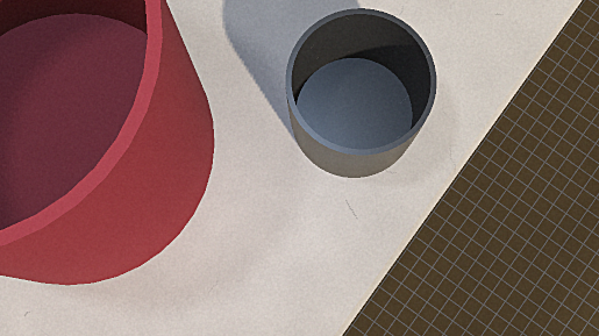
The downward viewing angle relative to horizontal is 80°.
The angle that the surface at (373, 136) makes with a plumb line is 90°.
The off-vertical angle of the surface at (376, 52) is 1°.
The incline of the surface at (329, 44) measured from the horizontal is 89°.
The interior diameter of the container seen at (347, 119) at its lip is 1.5 inches.
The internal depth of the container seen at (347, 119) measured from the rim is 1.6 inches.
